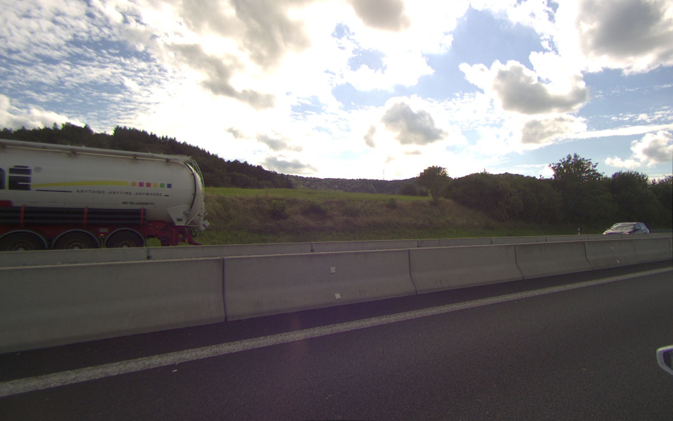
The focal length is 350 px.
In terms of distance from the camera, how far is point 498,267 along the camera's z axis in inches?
320

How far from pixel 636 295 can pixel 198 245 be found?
8685 millimetres

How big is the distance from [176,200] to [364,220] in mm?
19680

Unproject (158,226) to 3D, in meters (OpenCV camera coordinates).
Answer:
(-6.56, 0.46, 12.57)

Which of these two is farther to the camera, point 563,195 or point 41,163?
point 563,195

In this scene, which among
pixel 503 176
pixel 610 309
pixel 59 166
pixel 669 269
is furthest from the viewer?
pixel 503 176

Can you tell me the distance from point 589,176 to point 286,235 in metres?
47.5

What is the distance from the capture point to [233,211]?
1404 centimetres

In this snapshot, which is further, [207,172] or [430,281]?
[207,172]

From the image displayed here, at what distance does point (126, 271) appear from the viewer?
14.0 ft

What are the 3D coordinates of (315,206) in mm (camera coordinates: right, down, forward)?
(-1956, -535, 28985)

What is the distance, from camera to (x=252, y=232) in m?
24.0

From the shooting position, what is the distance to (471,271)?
7.57 m

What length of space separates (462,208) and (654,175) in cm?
6619

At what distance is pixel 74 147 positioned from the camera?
1101 cm

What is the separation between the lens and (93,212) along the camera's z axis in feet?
37.0

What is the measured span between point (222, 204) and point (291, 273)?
29.4ft

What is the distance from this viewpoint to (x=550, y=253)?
9.51 metres

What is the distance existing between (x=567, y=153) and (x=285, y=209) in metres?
46.0

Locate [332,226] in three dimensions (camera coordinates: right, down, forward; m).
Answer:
(-0.53, 1.03, 27.97)

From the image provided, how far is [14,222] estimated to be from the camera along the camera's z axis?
10.5 metres

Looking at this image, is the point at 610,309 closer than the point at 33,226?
Yes

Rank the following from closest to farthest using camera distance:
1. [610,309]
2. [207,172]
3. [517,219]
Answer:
1. [610,309]
2. [207,172]
3. [517,219]
